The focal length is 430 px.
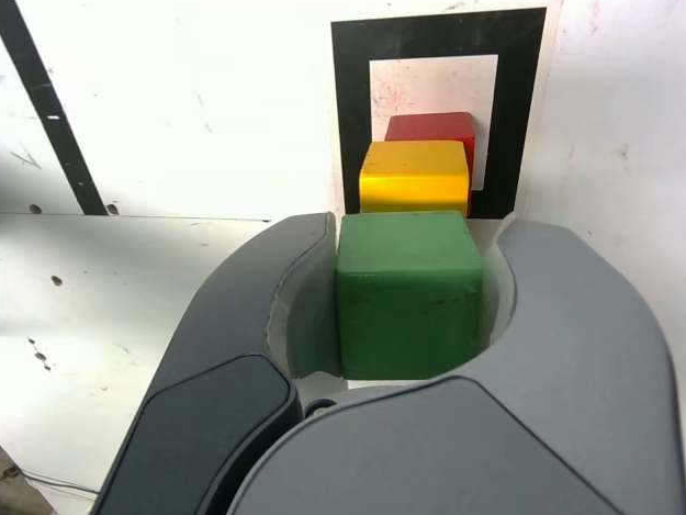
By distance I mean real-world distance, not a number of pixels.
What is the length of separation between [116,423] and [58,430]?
0.316 feet

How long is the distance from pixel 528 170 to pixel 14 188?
1.114 ft

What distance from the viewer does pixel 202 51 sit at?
0.224 meters

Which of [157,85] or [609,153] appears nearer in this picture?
[609,153]

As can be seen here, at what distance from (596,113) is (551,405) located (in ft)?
0.659

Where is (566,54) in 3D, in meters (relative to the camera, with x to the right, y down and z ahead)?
(0.104, -0.094, 0.198)

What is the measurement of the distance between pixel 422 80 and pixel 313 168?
0.253 feet

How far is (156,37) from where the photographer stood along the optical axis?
0.224m

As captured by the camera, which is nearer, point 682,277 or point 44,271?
point 682,277

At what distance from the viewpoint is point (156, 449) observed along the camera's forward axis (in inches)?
2.44

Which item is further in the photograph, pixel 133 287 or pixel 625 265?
pixel 133 287

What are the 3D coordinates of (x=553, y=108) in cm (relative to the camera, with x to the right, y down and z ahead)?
(10.4, -7.4, 21.2)

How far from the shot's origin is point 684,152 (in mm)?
213

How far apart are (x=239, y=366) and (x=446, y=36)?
7.49 inches

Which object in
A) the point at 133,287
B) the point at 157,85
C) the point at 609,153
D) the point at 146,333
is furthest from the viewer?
the point at 146,333

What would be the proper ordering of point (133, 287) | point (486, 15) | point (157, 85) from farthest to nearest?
point (133, 287) → point (157, 85) → point (486, 15)

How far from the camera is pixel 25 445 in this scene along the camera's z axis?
523mm

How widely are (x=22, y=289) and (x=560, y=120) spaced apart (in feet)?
1.377

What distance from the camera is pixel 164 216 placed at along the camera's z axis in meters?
0.290

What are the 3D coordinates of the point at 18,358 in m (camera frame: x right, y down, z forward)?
(-0.324, 0.101, 0.418)

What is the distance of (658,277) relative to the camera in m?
0.253

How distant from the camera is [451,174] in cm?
15.8

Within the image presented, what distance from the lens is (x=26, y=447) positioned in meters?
0.527
